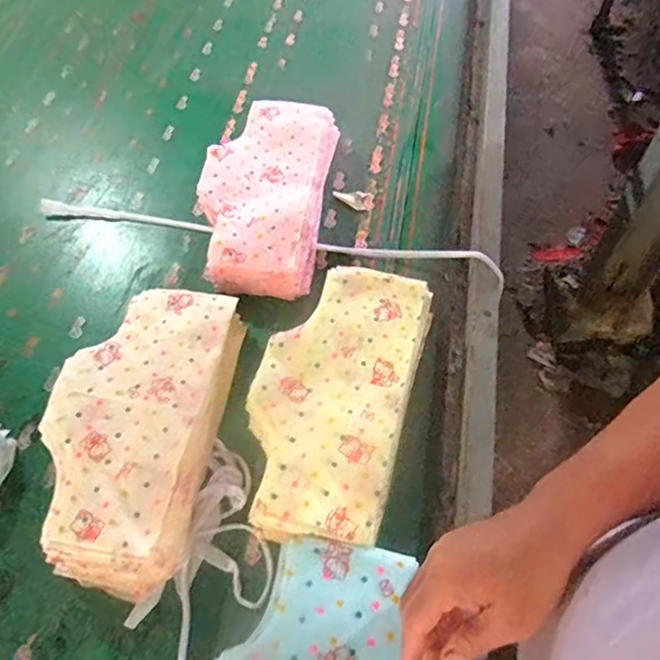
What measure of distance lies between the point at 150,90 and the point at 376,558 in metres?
0.912

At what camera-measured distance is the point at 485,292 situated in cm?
72.0

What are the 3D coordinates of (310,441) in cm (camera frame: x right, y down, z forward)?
(-2.0, 11.3, 55.3)

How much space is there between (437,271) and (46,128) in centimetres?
74.3

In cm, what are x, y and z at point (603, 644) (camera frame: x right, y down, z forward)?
(17.1, 19.7, 34.1)

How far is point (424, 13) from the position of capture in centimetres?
105.4

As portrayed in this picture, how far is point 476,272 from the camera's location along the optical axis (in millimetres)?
721

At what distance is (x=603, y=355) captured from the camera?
5.601 ft

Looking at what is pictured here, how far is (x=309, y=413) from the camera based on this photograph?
0.568 meters

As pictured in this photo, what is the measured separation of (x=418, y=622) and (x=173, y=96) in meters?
0.941

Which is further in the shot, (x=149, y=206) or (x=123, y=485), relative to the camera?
(x=149, y=206)

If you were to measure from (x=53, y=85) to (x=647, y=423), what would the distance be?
1120 mm

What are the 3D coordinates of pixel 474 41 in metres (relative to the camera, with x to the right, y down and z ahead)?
(0.281, -0.561, 1.059)

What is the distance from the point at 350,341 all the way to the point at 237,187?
294mm

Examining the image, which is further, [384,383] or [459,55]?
[459,55]

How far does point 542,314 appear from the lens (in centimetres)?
174.5

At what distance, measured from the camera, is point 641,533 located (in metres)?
0.378

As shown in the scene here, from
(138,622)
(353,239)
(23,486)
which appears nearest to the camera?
(138,622)

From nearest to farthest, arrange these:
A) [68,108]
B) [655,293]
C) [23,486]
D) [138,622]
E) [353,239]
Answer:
[138,622]
[23,486]
[353,239]
[68,108]
[655,293]

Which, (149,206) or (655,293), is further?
(655,293)

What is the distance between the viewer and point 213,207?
0.739 m

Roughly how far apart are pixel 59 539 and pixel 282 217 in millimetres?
444

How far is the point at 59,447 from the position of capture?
56.8cm
